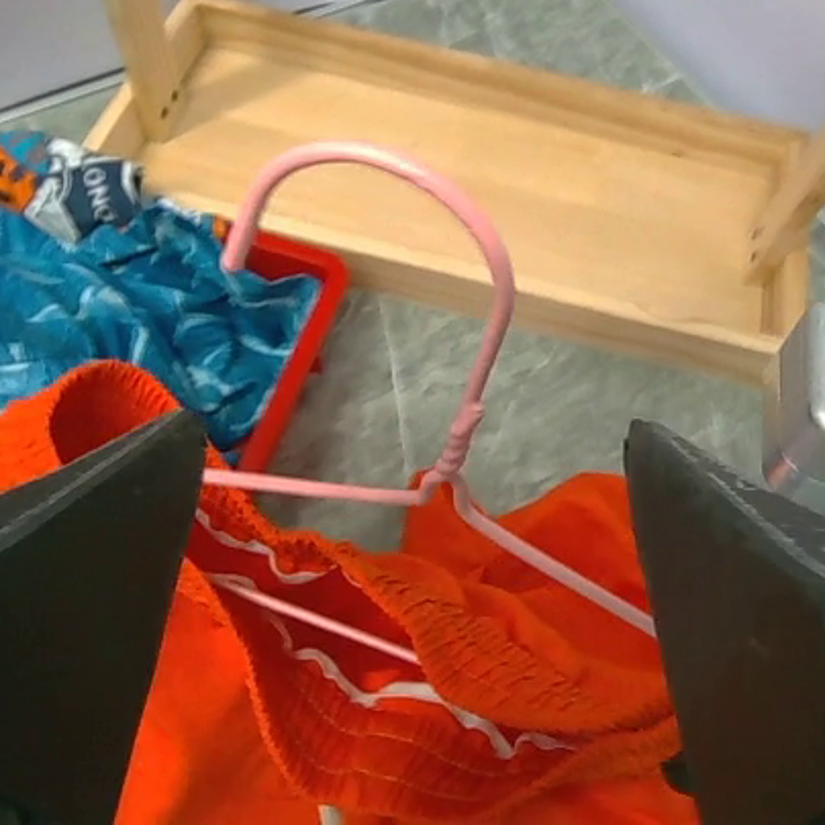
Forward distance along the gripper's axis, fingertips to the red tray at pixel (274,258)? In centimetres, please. 31.2
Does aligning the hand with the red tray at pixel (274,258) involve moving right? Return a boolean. False
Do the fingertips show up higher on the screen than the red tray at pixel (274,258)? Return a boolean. False
